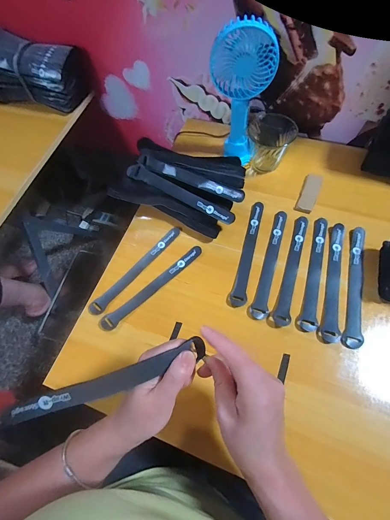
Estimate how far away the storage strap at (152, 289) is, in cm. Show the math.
Edges: (102, 328), (198, 246)
Actual size ≈ 20.6 cm
Size in pixels = √((198 - 102)² + (328 - 246)²) = 126 px
Focal length ≈ 260 px
Depth = focal length × actual size / size in pixels = 260 × 20.6 / 126 = 42.5 cm
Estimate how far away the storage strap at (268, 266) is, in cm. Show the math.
Edges: (285, 213), (256, 320)
Actual size ≈ 18.2 cm
Size in pixels = √((285 - 256)² + (320 - 213)²) = 111 px
Depth = focal length × actual size / size in pixels = 260 × 18.2 / 111 = 42.6 cm
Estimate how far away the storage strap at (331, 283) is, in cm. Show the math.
Edges: (334, 225), (328, 343)
Actual size ≈ 18.5 cm
Size in pixels = √((334 - 328)² + (343 - 225)²) = 118 px
Depth = focal length × actual size / size in pixels = 260 × 18.5 / 118 = 40.8 cm
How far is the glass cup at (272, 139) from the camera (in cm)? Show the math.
Edges: (268, 111), (268, 172)
Actual size ≈ 11.9 cm
Size in pixels = 172 - 111 = 61 px
Depth = focal length × actual size / size in pixels = 260 × 11.9 / 61 = 50.7 cm
